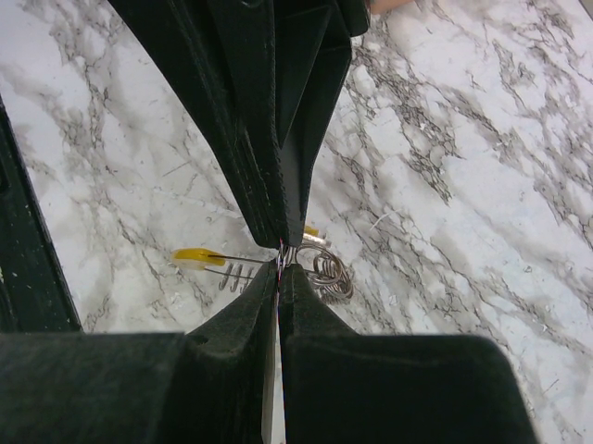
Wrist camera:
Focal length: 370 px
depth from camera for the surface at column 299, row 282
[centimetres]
12 cm

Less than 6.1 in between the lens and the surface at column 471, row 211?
no

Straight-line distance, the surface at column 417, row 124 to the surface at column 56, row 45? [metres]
0.41 m

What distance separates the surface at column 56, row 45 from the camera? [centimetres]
40 cm

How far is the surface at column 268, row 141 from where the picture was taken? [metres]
0.10 m

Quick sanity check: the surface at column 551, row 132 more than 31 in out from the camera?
no

